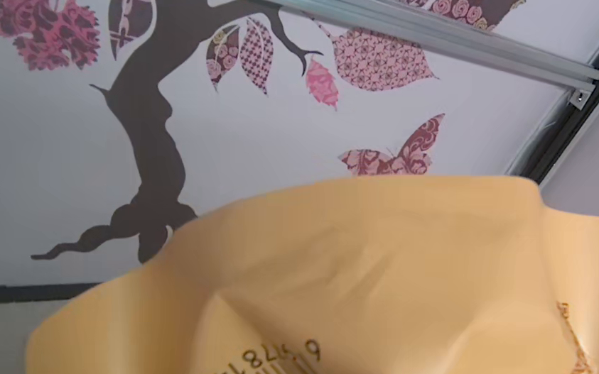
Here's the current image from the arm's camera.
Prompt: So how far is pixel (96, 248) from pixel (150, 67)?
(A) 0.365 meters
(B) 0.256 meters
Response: B

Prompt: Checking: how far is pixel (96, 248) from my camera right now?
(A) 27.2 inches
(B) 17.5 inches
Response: A

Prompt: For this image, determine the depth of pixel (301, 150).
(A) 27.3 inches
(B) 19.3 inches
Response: A

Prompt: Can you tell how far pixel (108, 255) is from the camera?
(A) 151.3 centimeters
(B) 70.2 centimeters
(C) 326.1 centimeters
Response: B

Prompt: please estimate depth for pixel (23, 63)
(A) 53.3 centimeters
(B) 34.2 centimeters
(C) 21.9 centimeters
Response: A

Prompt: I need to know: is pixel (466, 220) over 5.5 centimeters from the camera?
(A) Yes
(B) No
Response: A

